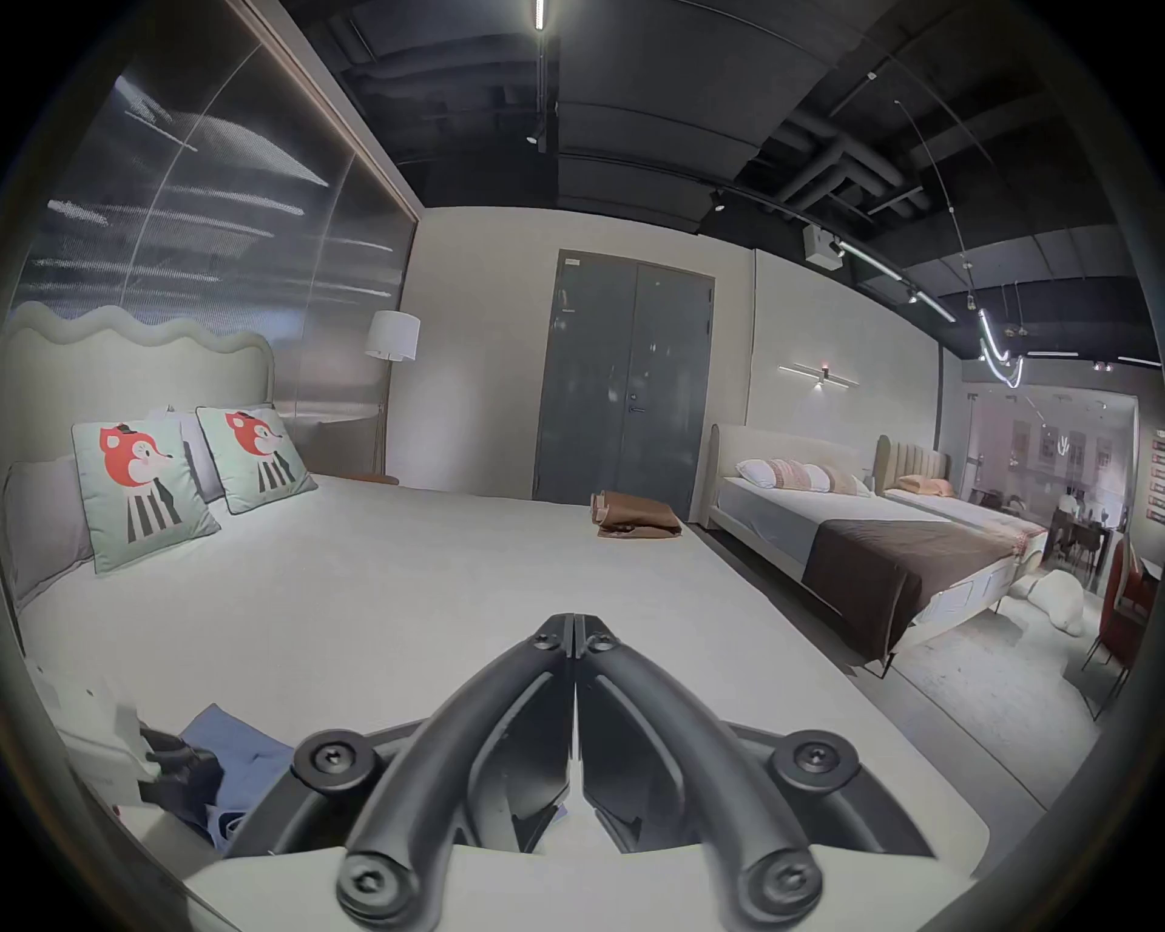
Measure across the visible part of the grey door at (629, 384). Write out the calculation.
Real size ≈ 146.3 cm
Edge pixels: (543, 374), (706, 393)
Size in the image = √((706 - 543)² + (393 - 374)²) = 164 px
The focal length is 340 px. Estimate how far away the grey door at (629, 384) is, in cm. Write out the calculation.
Depth = focal length · real size / size in the image = 340 · 146.3 / 164 = 303.3 cm
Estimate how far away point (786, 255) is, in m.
2.794
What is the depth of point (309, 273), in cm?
137.8
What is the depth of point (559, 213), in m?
2.597
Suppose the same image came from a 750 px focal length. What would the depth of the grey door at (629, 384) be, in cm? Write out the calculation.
Depth = focal length · real size / size in the image = 750 · 146.3 / 164 = 669.1 cm
